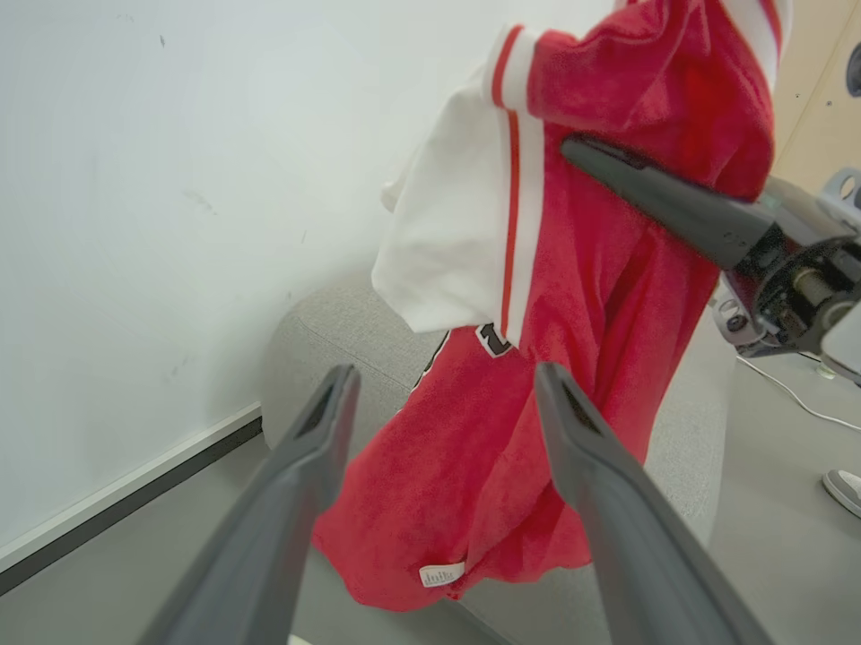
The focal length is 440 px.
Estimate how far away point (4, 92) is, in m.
0.345
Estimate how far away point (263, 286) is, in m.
0.676
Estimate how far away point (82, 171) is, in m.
0.418
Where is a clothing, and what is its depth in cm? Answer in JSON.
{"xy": [522, 253], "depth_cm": 18.7}
